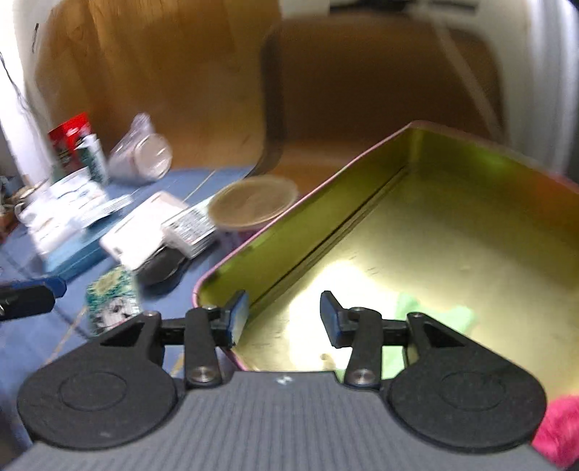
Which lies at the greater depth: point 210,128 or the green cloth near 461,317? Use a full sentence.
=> From the camera's viewpoint, the farther of point 210,128 and the green cloth near 461,317 is point 210,128.
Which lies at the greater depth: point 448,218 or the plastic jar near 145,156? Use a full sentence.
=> From the camera's viewpoint, the farther of point 448,218 and the plastic jar near 145,156 is the plastic jar near 145,156.
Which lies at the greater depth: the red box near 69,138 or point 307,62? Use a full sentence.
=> From the camera's viewpoint, the farther of the red box near 69,138 and point 307,62 is the red box near 69,138.
